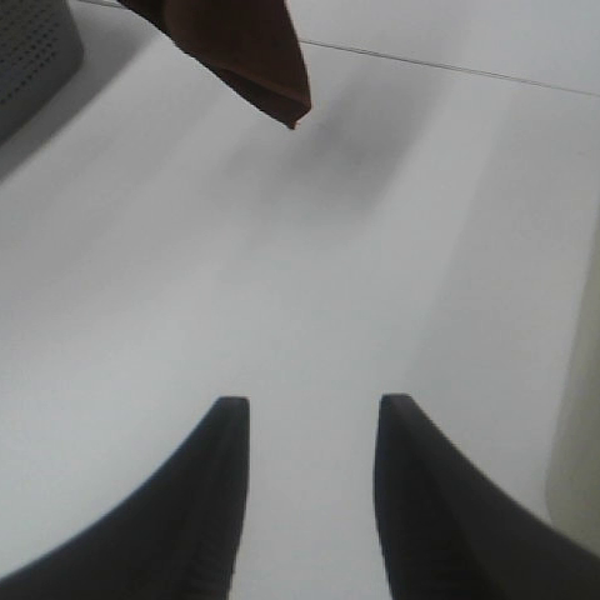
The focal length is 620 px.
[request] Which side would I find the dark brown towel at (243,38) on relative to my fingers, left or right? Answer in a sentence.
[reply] Relative to the end effector, the dark brown towel at (243,38) falls on the left.
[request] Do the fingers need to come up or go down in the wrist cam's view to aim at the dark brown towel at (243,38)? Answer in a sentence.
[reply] Seen from the hand camera, aiming at the dark brown towel at (243,38) calls for a shift up.
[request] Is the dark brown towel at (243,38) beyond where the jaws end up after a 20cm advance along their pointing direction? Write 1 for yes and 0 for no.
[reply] 1
